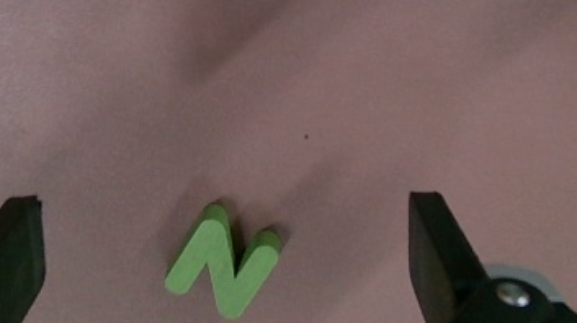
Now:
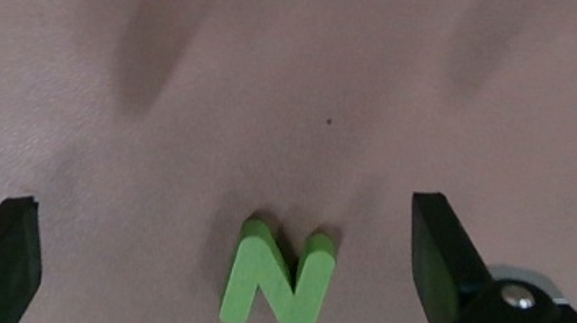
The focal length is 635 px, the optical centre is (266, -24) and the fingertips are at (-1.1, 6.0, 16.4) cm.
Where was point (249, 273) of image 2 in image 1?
[202, 250]
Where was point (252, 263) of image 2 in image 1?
[206, 242]
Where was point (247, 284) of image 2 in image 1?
[197, 260]
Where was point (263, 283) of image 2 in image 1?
[212, 262]
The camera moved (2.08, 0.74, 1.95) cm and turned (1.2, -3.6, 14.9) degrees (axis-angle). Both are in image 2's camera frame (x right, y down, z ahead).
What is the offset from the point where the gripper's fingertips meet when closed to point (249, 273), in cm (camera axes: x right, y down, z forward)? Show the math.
Same point in image 1: (202, 250)
Lens distortion: small
Without the rotation = (202, 250) rotated by (-1.2, 3.6, -14.9) degrees = (316, 268)
Shift in x = 316 - 249 = 67 px
Pixels from centre = 316 - 266 = 50 px
Depth = (focal length × move right - pixels from centre × move ahead) / shift = (635 × 2.08 - 50 × 1.95) / 67 = (1320.8 - 97.5) / 67 = 1223.3 / 67 = 18.3 cm
Right of the camera = (x - centre x) × depth / focal length = (249 - 266) × 18.3 / 635 = -0.5 cm
Down from the camera = (y - centre y) × depth / focal length = (273 - (-24)) × 18.3 / 635 = 8.6 cm
From the fingertips = (right, down, depth) - fingertips = (-0.5, 8.6, 18.3) - (-1.1, 6.0, 16.4) = (0.6, 2.6, 1.9) cm
Between the fingers? no
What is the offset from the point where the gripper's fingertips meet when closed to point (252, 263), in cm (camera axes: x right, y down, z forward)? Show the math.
Same point in image 1: (206, 242)
Lens distortion: small
Without the rotation = (206, 242) rotated by (-1.2, 3.6, -14.9) degrees = (318, 259)
Shift in x = 318 - 252 = 66 px
Pixels from centre = 318 - 266 = 52 px
Depth = (focal length × move right - pixels from centre × move ahead) / shift = (635 × 2.08 - 52 × 1.95) / 66 = (1320.8 - 101.4) / 66 = 1219.4 / 66 = 18.5 cm
Right of the camera = (x - centre x) × depth / focal length = (252 - 266) × 18.5 / 635 = -0.4 cm
Down from the camera = (y - centre y) × depth / focal length = (263 - (-24)) × 18.5 / 635 = 8.4 cm
From the fingertips = (right, down, depth) - fingertips = (-0.4, 8.4, 18.5) - (-1.1, 6.0, 16.4) = (0.7, 2.4, 2.1) cm
Between the fingers? no
